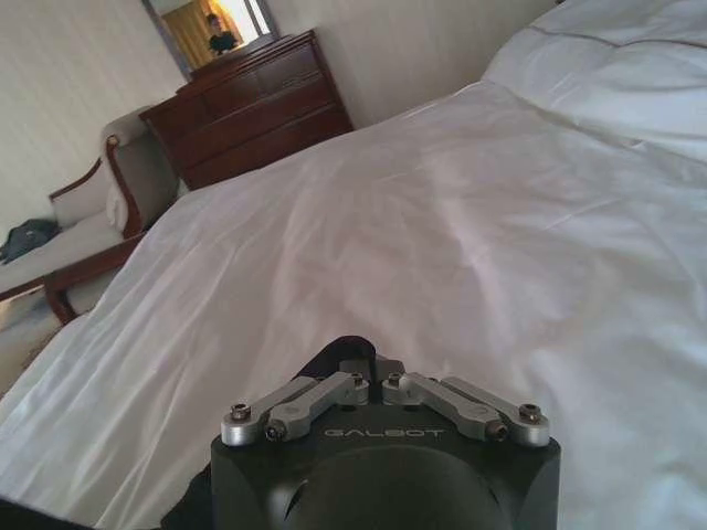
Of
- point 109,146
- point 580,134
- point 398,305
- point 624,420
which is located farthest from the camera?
point 109,146

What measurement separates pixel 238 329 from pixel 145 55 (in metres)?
2.884

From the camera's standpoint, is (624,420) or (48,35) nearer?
(624,420)

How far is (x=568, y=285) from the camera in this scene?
40.2 centimetres

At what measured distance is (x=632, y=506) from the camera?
0.846 feet

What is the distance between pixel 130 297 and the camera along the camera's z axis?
857mm

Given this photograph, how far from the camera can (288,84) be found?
8.142 feet

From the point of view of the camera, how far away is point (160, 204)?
2.833 metres

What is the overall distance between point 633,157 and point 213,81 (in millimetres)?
2413

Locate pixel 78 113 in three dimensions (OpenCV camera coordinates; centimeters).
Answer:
(-185.0, -106.5, 294.3)

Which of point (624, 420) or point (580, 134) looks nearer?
point (624, 420)

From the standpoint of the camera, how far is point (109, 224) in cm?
272.1

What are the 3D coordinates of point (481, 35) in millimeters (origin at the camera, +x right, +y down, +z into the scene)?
(853, -1496, 2762)

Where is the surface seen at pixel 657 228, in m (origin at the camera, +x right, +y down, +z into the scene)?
(0.298, -0.039, 0.412)

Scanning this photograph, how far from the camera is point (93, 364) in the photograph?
68.9cm

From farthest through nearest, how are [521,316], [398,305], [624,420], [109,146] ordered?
[109,146] > [398,305] > [521,316] > [624,420]

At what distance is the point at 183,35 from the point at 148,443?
2904 millimetres

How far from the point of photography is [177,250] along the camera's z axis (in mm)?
950

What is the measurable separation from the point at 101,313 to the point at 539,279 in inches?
32.22

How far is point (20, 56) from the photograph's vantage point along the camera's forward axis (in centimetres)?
275.9

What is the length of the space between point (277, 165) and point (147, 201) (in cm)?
182.1

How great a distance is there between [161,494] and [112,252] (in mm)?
1198

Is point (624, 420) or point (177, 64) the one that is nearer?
point (624, 420)
